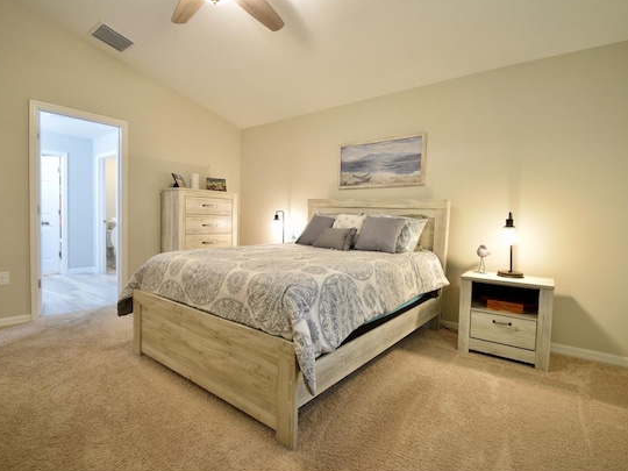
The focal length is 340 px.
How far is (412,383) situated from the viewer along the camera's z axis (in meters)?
2.17

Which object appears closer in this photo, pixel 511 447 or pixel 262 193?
pixel 511 447

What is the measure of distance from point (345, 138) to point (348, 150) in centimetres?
15

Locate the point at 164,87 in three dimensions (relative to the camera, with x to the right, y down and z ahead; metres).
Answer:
(-1.84, -1.82, 4.06)

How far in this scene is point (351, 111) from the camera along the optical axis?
385 cm

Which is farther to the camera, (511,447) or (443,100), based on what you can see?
(443,100)

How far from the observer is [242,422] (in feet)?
5.58

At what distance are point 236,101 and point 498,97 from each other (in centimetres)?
291

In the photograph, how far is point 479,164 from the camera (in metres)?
3.07

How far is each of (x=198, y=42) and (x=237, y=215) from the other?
86.3 inches

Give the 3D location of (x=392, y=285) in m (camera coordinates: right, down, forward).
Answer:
(0.53, 0.34, 2.33)

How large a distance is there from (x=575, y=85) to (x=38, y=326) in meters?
4.91

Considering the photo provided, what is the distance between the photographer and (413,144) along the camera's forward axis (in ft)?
11.2

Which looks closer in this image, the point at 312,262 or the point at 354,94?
the point at 312,262

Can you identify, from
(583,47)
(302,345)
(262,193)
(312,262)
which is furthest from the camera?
(262,193)

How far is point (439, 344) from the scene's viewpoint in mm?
2842

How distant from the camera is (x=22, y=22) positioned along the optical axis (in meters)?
2.94

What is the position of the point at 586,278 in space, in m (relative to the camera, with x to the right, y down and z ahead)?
(2.08, 0.33, 2.66)

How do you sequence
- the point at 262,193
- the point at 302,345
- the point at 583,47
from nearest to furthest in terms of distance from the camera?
1. the point at 302,345
2. the point at 583,47
3. the point at 262,193

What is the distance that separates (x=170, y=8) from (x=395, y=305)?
301 cm

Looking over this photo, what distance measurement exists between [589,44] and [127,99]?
4.30 metres

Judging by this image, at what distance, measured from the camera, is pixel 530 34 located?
2.52m

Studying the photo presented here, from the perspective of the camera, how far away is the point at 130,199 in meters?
3.85
